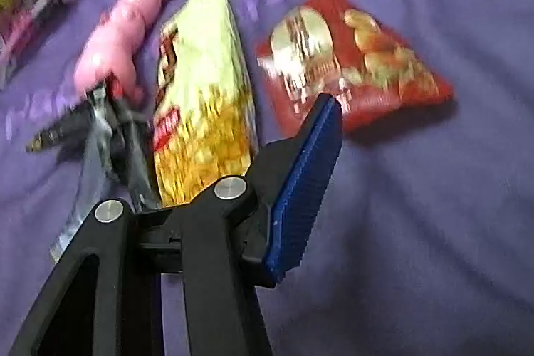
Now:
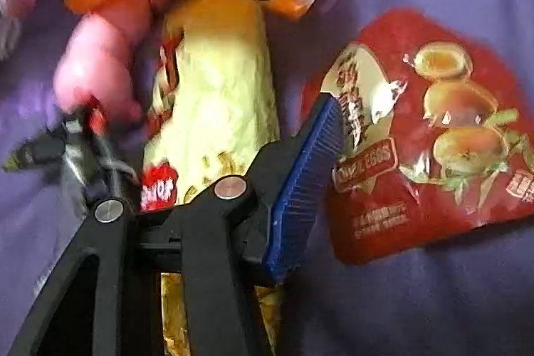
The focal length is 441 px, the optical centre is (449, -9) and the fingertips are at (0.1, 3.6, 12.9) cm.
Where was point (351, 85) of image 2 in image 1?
[299, 25]
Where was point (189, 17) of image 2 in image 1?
[180, 18]
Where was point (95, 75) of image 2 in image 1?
[112, 61]
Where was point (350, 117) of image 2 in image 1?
[300, 45]
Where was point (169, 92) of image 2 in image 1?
[170, 68]
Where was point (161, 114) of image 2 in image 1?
[164, 86]
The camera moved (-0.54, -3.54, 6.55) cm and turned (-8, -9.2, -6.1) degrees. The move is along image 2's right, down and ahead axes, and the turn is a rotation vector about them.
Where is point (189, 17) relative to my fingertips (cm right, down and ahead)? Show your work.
Match in image 1: (180, 18)
Lens distortion: too large to triangulate
Depth by eye: about 13.9 cm
Right of the camera: about -9.4 cm
Down from the camera: about 1.0 cm
Offset = (right, down, depth) - fingertips = (-9.4, 1.0, 13.9) - (0.1, 3.6, 12.9) = (-9.5, -2.6, 1.0) cm
Between the fingers? no
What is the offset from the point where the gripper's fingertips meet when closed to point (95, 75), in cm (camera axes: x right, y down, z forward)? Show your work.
Match in image 1: (112, 61)
Lens distortion: large, but it mostly cancels out here
With the camera's turn undone = (112, 61) rotated by (8, 9.2, 6.1) degrees = (213, -34)
Disparity in x = 213 - 95 = 118 px
Pixels from centre = 213 - 449 = -236 px
Depth = (focal length * move right - pixels from centre * move ahead) / disparity = (441 * (-0.54) - (-236) * 6.55) / 118 = (-238.14 - (-1545.8)) / 118 = 1307.66 / 118 = 11.1 cm
Right of the camera: about -12.0 cm
Down from the camera: about 2.9 cm
Offset = (right, down, depth) - fingertips = (-12.0, 2.9, 11.1) - (0.1, 3.6, 12.9) = (-12.1, -0.7, -1.8) cm
Between the fingers? no
